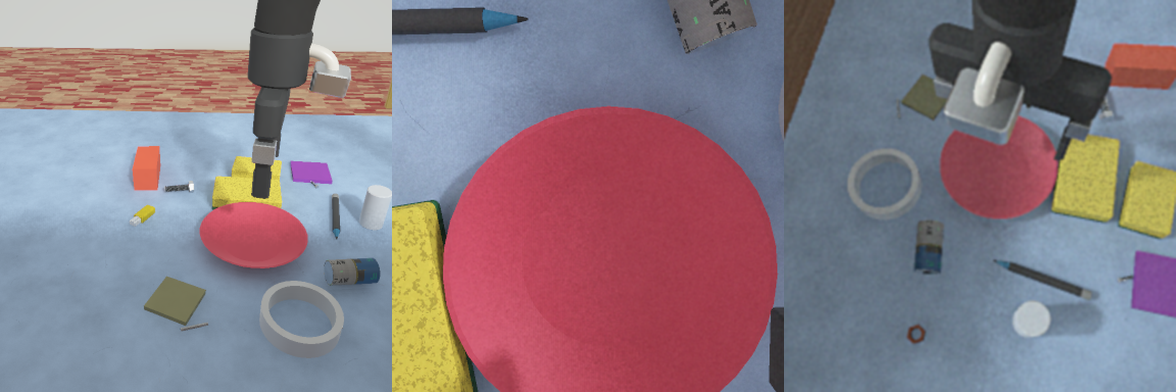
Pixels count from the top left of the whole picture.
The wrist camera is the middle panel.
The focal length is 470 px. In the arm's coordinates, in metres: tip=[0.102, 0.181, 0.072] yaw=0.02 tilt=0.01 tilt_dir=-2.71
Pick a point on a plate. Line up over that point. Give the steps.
Plate: pixel (610, 269)
Spot straight below the gripper: (583, 247)
Gap right in the picture ≈ 0.013 m
Gap up in the picture ≈ -0.012 m
Picture right, in the arm's axes = (cos(yaw), sin(yaw)) = (cos(0.02), sin(0.02)) = (1.000, 0.020)
Picture up, in the arm's axes = (-sin(yaw), cos(yaw)) = (-0.020, 1.000)
Move = gap right × picture right + gap up × picture up = 0.013 × (1.000, 0.020) + (-0.012) × (-0.020, 1.000) = (0.013, -0.012) m
Target = tip + move = (0.102, 0.181) + (0.013, -0.012) = (0.115, 0.169) m
Distance to move = √(0.013² + (-0.012)²) = 0.018 m
Lined up before the move (within 0.02 m)? 0.018 < 0.02, so yes
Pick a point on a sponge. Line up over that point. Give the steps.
Sponge: pixel (405, 303)
Spot straight below the gripper: (583, 247)
Gap right in the picture ≈ -0.083 m
Gap up in the picture ≈ -0.021 m
Picture right, in the arm's axes = (cos(yaw), sin(yaw)) = (cos(0.02), sin(0.02)) = (1.000, 0.020)
Picture up, in the arm's axes = (-sin(yaw), cos(yaw)) = (-0.020, 1.000)
Move = gap right × picture right + gap up × picture up = -0.083 × (1.000, 0.020) + (-0.021) × (-0.020, 1.000) = (-0.083, -0.023) m
Target = tip + move = (0.102, 0.181) + (-0.083, -0.023) = (0.019, 0.158) m
Distance to move = √((-0.083)² + (-0.023)²) = 0.086 m
Lined up before the move (within 0.02 m)? 0.086 ≥ 0.02, so no
